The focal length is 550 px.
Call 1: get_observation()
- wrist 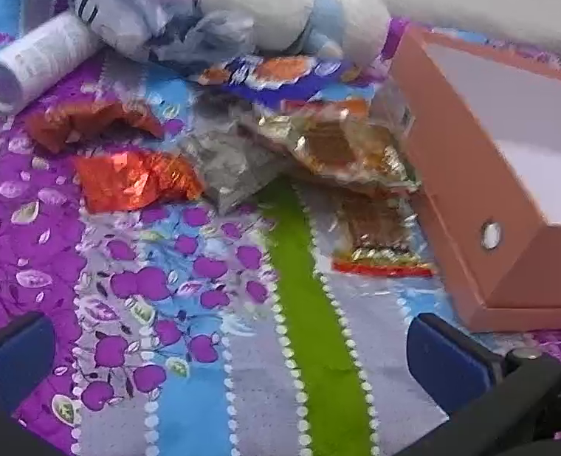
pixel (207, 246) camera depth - 40.1 centimetres
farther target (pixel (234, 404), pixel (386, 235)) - pixel (386, 235)
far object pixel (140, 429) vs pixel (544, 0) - pixel (544, 0)
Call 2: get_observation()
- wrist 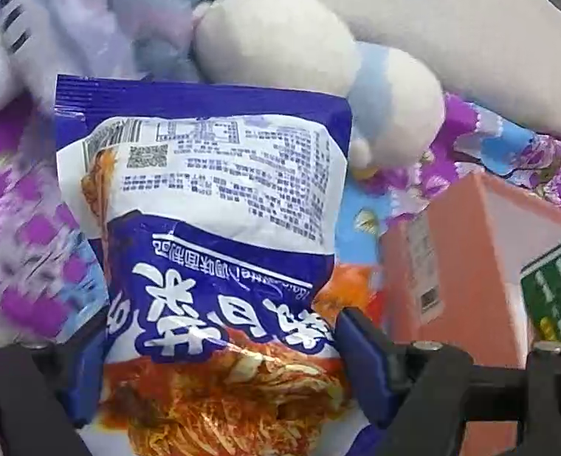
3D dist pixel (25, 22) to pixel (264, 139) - 21.3 centimetres
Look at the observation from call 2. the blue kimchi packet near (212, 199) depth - 15.0 centimetres
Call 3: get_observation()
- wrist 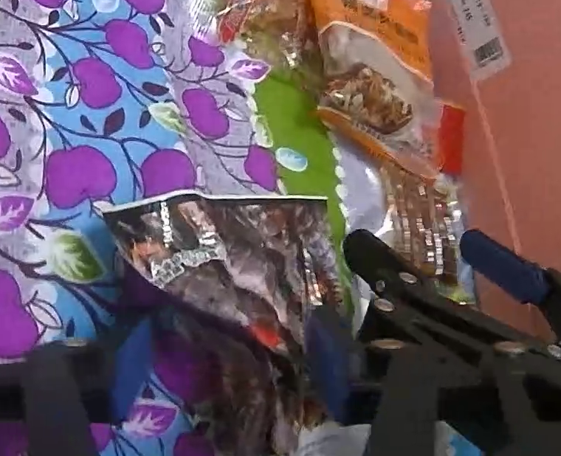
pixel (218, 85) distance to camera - 22.0 centimetres
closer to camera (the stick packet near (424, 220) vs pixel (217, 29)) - pixel (217, 29)
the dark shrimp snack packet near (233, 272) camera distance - 16.4 centimetres
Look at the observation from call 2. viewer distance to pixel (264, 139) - 16.7 centimetres
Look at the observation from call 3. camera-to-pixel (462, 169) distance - 33.1 centimetres
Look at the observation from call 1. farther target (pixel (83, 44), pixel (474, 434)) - pixel (83, 44)
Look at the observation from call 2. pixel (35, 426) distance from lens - 7.0 centimetres
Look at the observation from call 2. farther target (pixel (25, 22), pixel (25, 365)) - pixel (25, 22)
